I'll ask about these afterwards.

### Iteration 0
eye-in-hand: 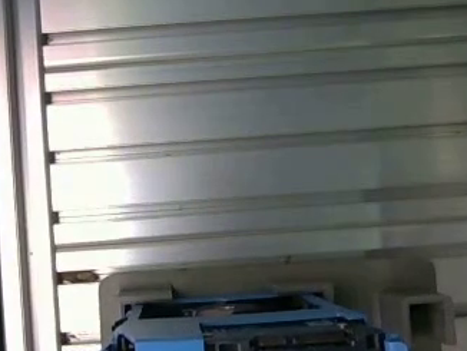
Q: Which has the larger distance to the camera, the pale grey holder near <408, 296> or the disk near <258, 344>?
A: the pale grey holder
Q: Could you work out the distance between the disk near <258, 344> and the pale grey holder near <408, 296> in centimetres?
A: 15.9 centimeters
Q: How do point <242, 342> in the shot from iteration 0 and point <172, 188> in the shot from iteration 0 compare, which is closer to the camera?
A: point <242, 342> in the shot from iteration 0
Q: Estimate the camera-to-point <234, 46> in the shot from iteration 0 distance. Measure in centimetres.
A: 38.6 centimeters

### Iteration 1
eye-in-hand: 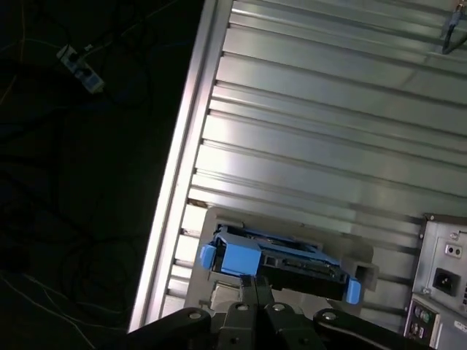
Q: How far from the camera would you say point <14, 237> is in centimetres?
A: 119.9 centimeters

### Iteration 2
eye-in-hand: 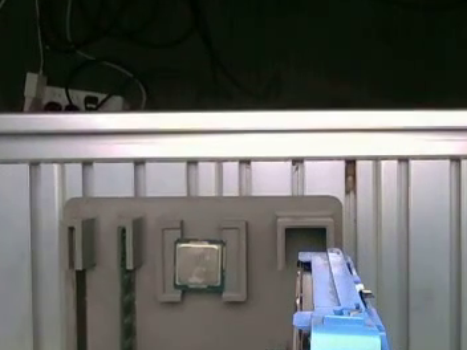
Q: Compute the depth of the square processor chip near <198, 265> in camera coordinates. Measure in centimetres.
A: 38.6 centimeters
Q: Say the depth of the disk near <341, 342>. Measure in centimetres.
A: 12.7 centimeters
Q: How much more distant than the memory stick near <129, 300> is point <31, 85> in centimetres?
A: 87.3 centimeters

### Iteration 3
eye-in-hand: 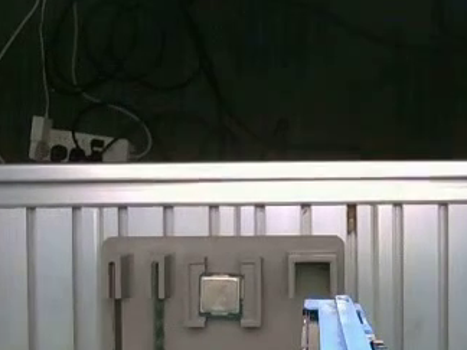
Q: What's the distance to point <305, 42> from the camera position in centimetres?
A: 135.0 centimeters
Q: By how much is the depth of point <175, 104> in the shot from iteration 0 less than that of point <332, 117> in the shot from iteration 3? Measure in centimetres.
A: 95.8 centimeters

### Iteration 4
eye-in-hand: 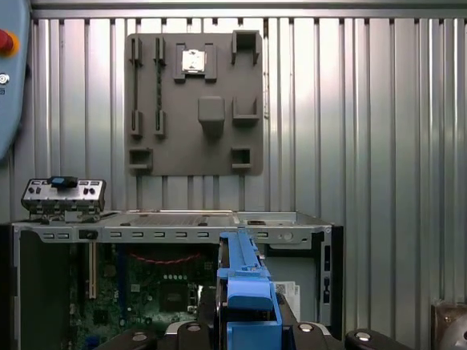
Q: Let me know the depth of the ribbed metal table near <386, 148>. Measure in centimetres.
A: 50.7 centimeters
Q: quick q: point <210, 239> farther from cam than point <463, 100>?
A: no
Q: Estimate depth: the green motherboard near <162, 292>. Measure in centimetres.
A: 46.6 centimeters
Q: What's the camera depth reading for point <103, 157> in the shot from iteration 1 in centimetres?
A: 120.4 centimeters
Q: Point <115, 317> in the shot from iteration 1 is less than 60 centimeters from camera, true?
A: no
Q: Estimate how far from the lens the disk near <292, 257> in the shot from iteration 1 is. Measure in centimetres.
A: 22.9 centimeters
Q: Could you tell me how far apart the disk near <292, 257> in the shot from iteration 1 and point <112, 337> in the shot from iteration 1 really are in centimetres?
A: 126.9 centimeters
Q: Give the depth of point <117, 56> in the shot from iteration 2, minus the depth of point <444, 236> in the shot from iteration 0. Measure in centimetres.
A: 89.2 centimeters
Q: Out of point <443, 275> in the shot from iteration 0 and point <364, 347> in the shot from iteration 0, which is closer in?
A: point <364, 347> in the shot from iteration 0
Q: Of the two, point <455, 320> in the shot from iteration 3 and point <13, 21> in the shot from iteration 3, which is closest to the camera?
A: point <455, 320> in the shot from iteration 3
